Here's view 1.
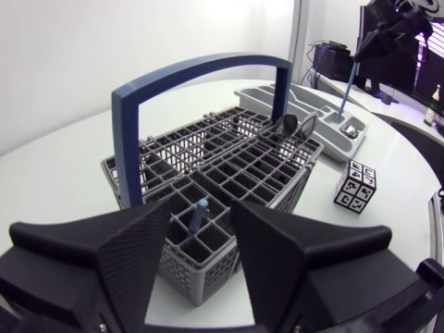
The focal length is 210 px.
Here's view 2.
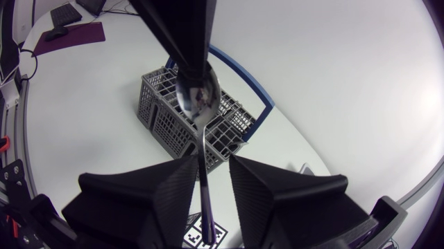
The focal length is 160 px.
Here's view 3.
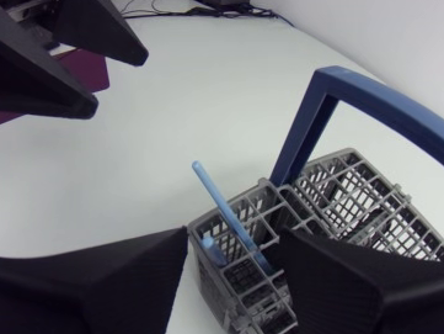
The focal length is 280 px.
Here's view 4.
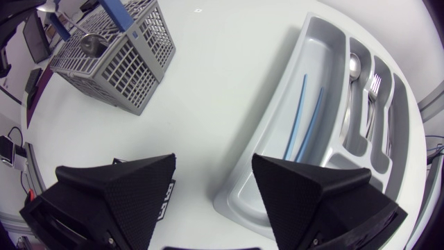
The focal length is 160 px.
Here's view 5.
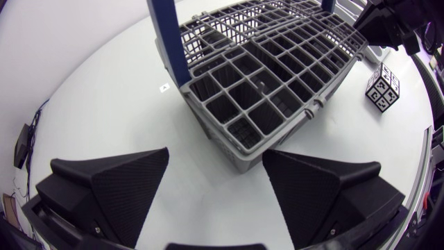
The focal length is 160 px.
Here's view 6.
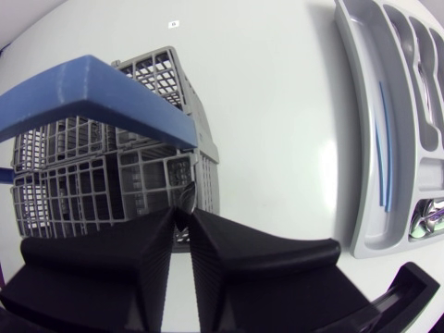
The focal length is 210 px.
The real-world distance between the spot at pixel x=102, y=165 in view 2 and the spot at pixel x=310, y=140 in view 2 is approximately 80cm.
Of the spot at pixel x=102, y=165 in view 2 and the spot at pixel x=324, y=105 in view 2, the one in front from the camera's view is the spot at pixel x=102, y=165 in view 2.
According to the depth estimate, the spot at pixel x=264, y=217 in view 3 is 20cm from the camera.
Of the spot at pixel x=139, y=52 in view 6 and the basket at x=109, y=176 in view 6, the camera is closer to the basket at x=109, y=176 in view 6.
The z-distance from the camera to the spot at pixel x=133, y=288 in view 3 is 7cm.
